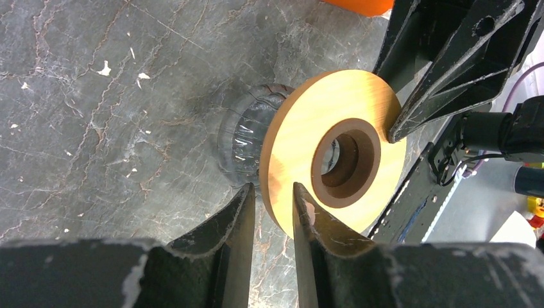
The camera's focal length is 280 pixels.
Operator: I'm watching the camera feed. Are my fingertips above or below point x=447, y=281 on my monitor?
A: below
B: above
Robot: B
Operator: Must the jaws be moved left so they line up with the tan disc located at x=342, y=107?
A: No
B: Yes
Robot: A
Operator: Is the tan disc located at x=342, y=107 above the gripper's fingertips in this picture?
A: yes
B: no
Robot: A
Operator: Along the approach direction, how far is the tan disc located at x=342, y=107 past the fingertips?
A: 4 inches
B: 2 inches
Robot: B
